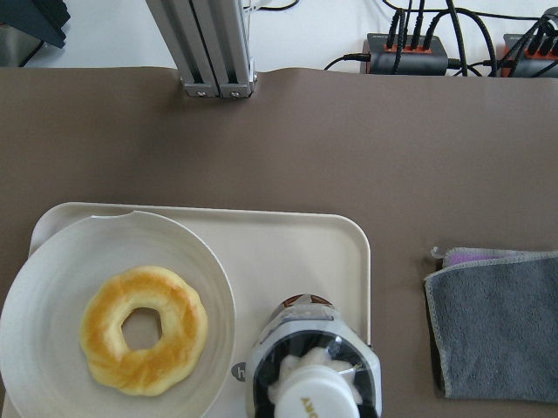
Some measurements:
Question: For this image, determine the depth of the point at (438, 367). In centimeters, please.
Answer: The camera is 35.2 centimeters from the point at (438, 367).

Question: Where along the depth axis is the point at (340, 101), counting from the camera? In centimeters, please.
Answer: Its depth is about 40.5 centimeters.

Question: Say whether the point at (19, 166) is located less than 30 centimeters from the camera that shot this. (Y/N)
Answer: N

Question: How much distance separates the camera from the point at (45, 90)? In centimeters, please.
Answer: About 41.2 centimeters from the camera.

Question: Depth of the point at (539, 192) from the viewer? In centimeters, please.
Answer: About 38.3 centimeters from the camera.

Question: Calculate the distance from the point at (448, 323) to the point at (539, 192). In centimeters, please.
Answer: approx 15.5 centimeters

